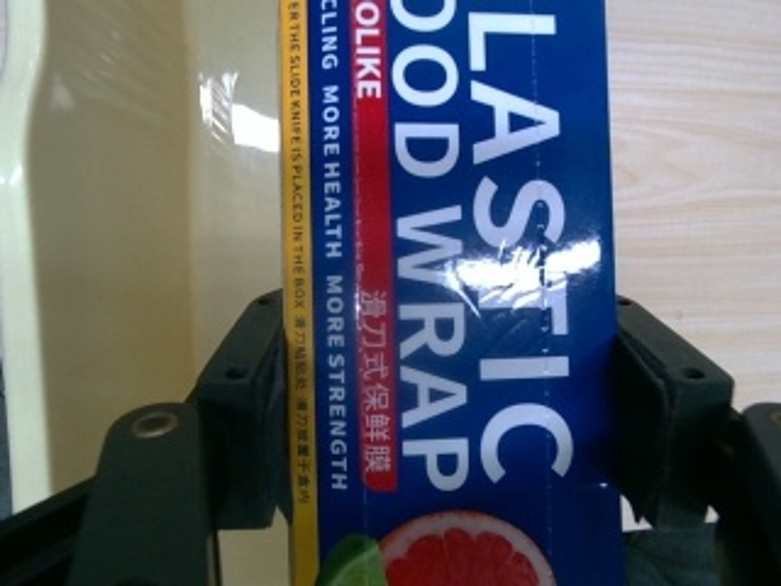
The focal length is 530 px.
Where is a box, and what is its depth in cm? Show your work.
Pixel: (447, 177)
Edges: (287, 296), (614, 287)
Size in pixels = √((614 − 287)² + (296 − 287)²) = 327 px
Physical size ≈ 5.3 cm
Depth = focal length × physical size / size in pixels = 530 × 5.3 / 327 = 8.6 cm
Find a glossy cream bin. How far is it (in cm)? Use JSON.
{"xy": [133, 152], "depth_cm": 21.0}
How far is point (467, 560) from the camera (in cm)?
8.1
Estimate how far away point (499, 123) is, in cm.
8.6
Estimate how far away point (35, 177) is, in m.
0.14
